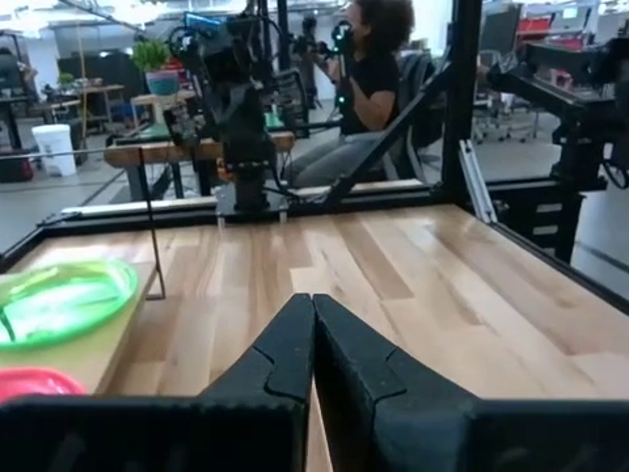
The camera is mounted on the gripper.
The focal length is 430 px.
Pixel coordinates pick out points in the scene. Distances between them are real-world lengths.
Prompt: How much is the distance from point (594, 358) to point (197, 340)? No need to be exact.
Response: 36 cm

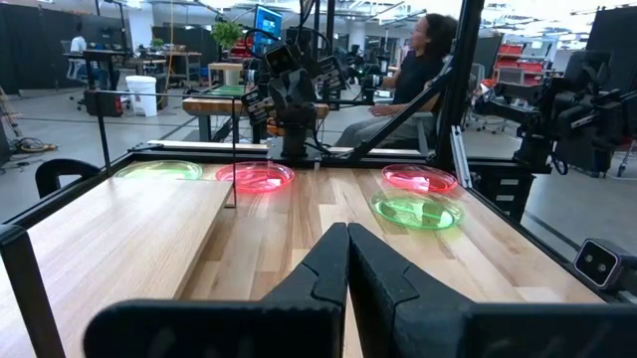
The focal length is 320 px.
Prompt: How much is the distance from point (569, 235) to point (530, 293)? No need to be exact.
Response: 243 cm

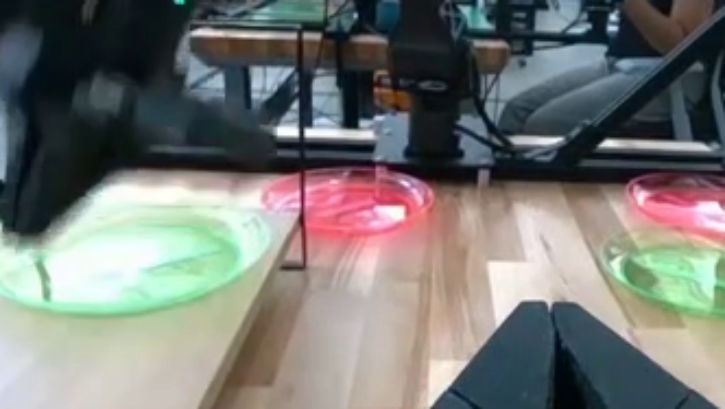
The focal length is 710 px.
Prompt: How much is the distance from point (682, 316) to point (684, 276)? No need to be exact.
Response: 6 cm

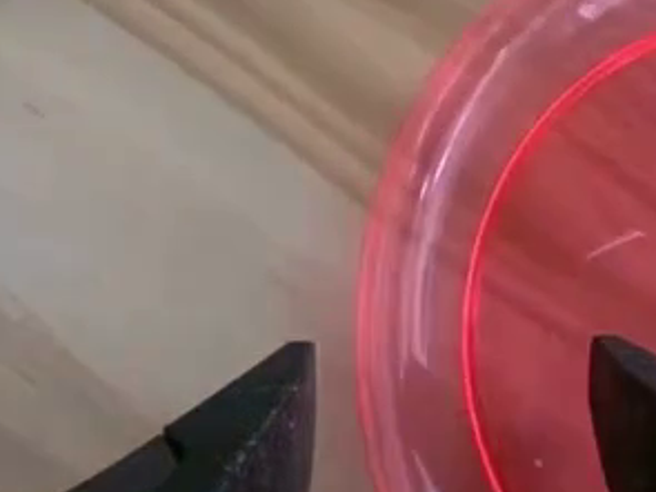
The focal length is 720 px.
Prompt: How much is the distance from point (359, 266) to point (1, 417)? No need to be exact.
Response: 7 cm

